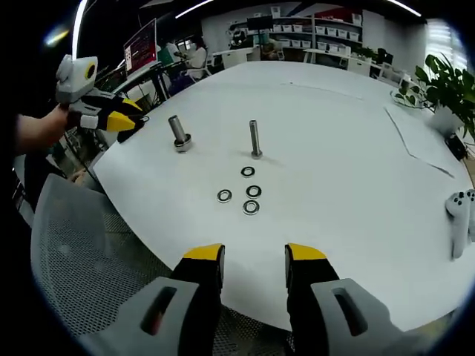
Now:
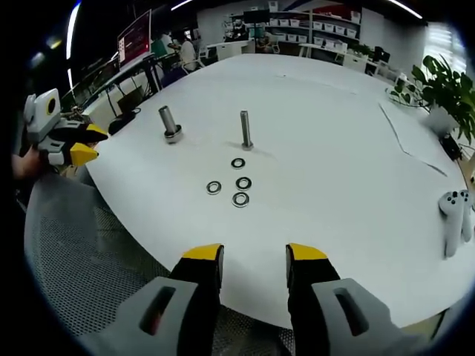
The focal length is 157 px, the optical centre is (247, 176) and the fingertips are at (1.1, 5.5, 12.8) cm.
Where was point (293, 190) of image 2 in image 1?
[301, 197]
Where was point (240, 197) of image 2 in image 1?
[250, 205]
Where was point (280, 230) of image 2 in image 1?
[287, 235]
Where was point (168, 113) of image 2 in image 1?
[178, 123]
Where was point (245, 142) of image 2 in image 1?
[254, 150]
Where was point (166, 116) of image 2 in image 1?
[176, 126]
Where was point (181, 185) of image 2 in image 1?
[191, 193]
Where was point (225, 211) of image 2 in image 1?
[235, 219]
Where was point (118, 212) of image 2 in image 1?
[126, 216]
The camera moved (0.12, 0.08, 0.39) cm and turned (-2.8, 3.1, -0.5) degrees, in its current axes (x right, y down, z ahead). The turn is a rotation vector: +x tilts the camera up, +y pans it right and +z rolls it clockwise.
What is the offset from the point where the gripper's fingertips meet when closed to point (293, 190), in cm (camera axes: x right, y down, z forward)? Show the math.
Match in image 1: (301, 197)
Lens distortion: small
Corrected for the turn = (301, 197) rotated by (2.8, -3.1, 0.5) degrees = (291, 189)
Shift in x = 291 − 293 = -2 px, too small to triangulate
Estimated depth ≈ 18.1 cm
Right of the camera = (x − centre x) × depth / focal length = (293 − 247) × 18.1 / 157 = 5.3 cm
Down from the camera = (y − centre y) × depth / focal length = (190 − 176) × 18.1 / 157 = 1.6 cm
From the fingertips = (right, down, depth) − fingertips = (5.3, 1.6, 18.1) − (1.1, 5.5, 12.8) = (4.2, -3.9, 5.3) cm
If I closed now, would that point be between the fingertips? no
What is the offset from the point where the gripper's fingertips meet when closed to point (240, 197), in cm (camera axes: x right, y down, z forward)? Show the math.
Match in image 1: (250, 205)
Lens distortion: small
Corrected for the turn = (250, 205) rotated by (2.8, -3.1, 0.5) degrees = (241, 197)
Shift in x = 241 − 240 = 1 px, too small to triangulate
Estimated depth ≈ 18.1 cm
Right of the camera = (x − centre x) × depth / focal length = (240 − 247) × 18.1 / 157 = -0.8 cm
Down from the camera = (y − centre y) × depth / focal length = (197 − 176) × 18.1 / 157 = 2.4 cm
From the fingertips = (right, down, depth) − fingertips = (-0.8, 2.4, 18.1) − (1.1, 5.5, 12.8) = (-1.9, -3.1, 5.3) cm
If I closed now, would that point be between the fingertips? no
